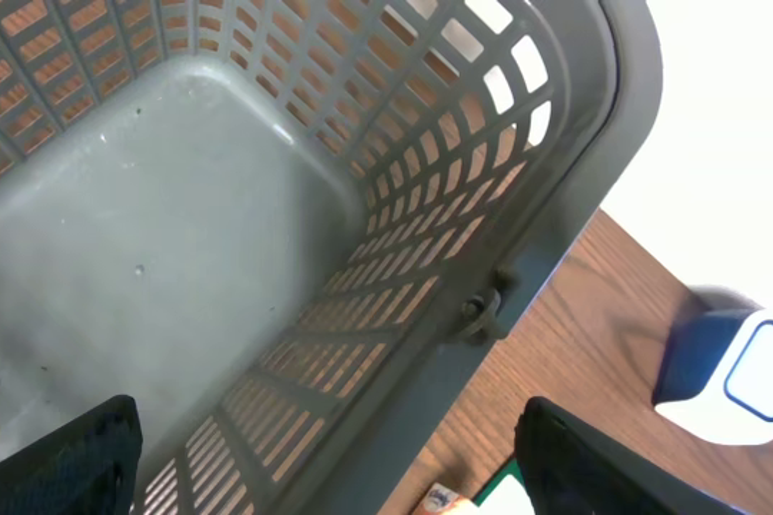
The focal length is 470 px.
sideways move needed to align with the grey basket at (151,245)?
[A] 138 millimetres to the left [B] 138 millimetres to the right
A

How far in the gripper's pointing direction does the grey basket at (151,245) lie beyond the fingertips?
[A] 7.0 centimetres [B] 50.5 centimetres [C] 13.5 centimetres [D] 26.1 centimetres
D

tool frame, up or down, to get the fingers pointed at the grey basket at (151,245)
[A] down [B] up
A

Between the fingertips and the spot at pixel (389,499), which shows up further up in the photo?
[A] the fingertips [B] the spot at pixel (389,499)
A

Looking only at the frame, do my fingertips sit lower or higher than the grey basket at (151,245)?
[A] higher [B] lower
B

